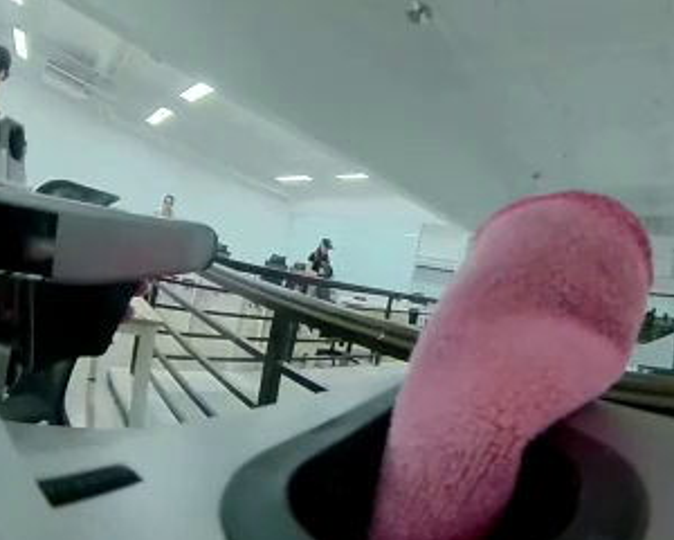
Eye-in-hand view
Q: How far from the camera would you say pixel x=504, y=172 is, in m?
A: I'd estimate 4.675 m.
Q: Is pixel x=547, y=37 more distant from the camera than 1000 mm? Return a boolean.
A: true
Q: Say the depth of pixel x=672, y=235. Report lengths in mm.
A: Looks like 4001 mm.
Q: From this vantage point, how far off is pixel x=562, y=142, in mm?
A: Estimated at 3580 mm.
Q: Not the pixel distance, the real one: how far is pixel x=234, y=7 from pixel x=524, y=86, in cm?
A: It comes to 296.4 cm.
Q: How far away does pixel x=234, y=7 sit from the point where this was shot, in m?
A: That's 2.161 m.
